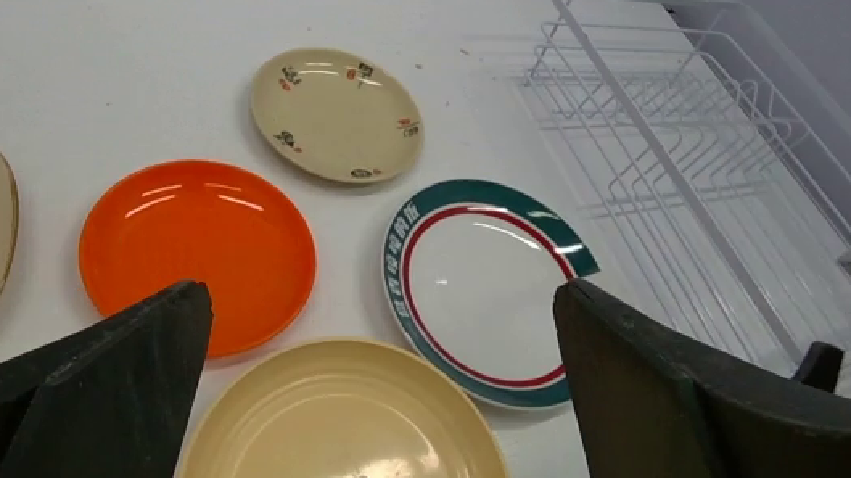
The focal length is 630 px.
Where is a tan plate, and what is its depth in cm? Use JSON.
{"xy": [328, 110], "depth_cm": 54.3}
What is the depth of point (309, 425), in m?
0.389
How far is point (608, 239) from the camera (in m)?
0.585
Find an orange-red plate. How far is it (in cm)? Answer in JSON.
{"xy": [182, 219], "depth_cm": 43.2}
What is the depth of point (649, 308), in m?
0.551
